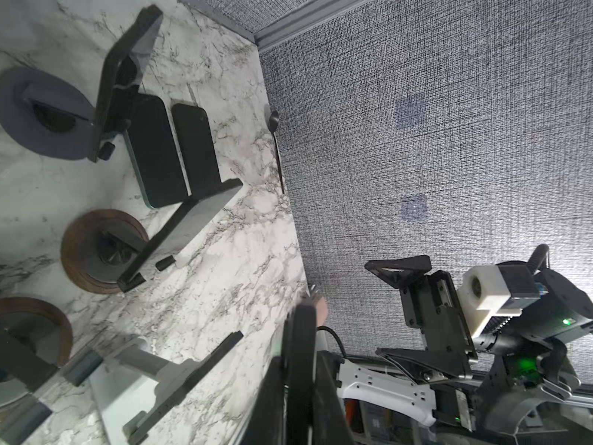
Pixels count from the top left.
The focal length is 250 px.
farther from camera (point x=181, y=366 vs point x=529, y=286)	Point x=181, y=366.
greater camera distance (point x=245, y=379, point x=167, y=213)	Point x=245, y=379.
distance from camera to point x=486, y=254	0.657 m.
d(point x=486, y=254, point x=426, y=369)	0.535 m.
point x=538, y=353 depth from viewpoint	0.305 m.
